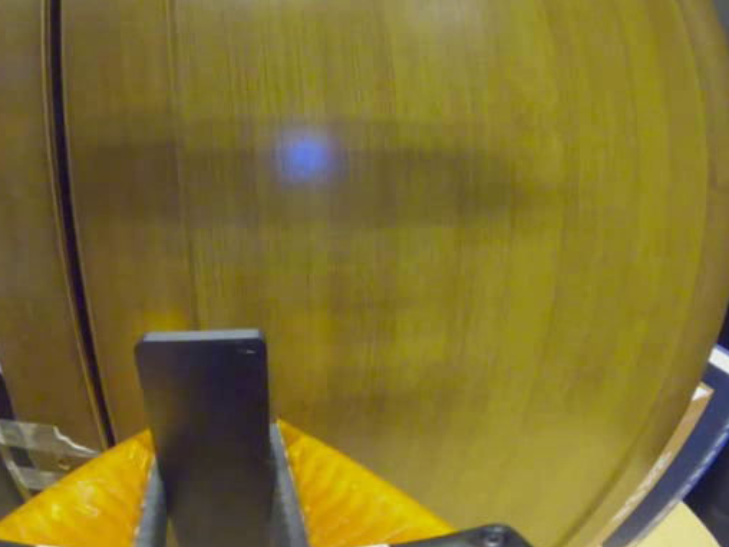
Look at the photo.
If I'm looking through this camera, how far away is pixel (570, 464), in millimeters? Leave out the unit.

190

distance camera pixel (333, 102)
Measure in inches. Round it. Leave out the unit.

4

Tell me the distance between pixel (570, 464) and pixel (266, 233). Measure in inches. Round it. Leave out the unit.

7

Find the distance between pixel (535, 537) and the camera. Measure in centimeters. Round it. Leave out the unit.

21

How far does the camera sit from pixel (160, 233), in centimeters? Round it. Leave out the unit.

11

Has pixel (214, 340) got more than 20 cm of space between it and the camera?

No.

